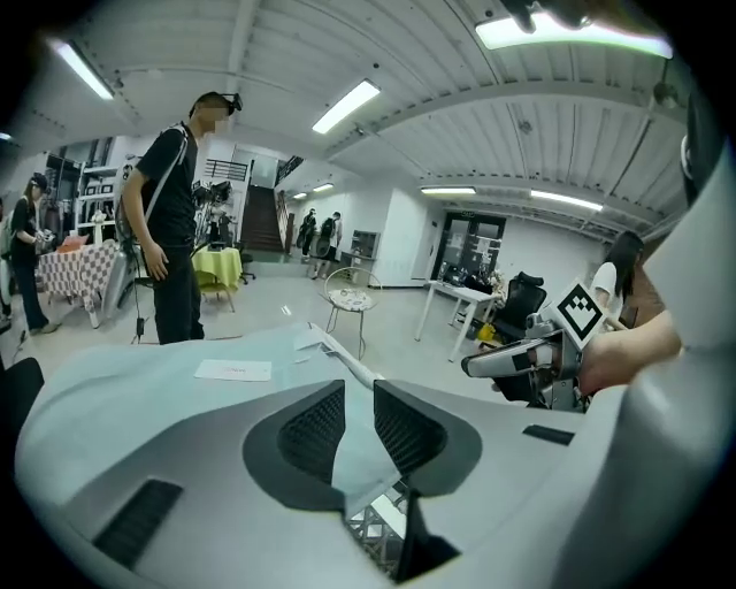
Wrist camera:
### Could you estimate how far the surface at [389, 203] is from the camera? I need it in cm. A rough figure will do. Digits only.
358

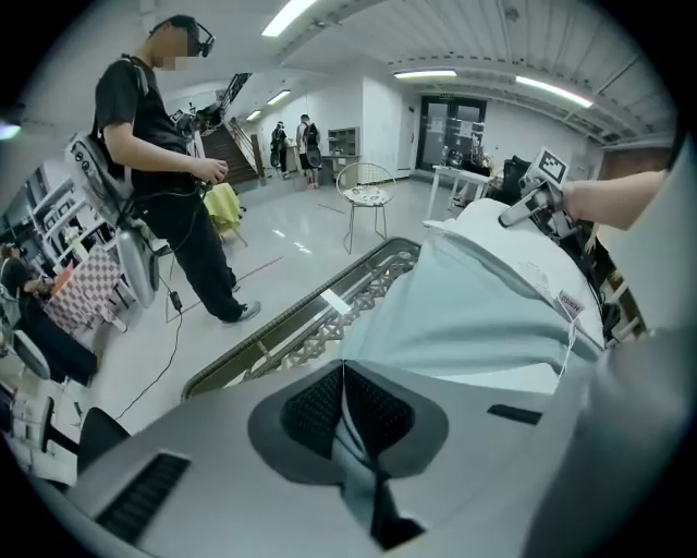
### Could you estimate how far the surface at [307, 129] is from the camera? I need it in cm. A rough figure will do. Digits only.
261

